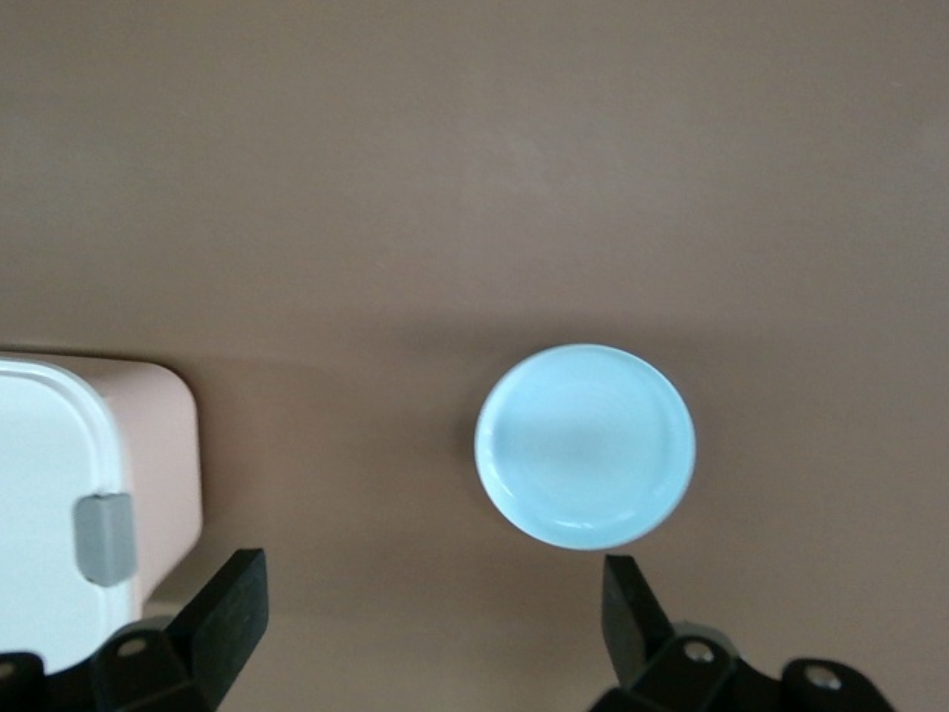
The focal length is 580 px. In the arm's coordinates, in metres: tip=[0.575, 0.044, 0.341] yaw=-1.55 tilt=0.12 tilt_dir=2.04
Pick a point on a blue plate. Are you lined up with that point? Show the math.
Blue plate: at (584, 436)
Where the gripper would land: (503, 360)
Gap right in the picture ~ 0.072 m
Gap up in the picture ~ -0.068 m
Picture right, in the arm's axes = (cos(yaw), sin(yaw)) = (cos(-1.55), sin(-1.55)) = (0.021, -1.000)
Picture up, in the arm's axes = (-sin(yaw), cos(yaw)) = (1.000, 0.021)
Move = gap right * picture right + gap up * picture up = 0.072 * (0.021, -1.000) + (-0.068) * (1.000, 0.021) = (-0.066, -0.073) m
Target = tip + move = (0.575, 0.044) + (-0.066, -0.073) = (0.509, -0.029) m
Distance to move = sqrt((-0.066)**2 + (-0.073)**2) = 0.098 m
Lined up (within 0.02 m)? 0.098 >= 0.02, so no
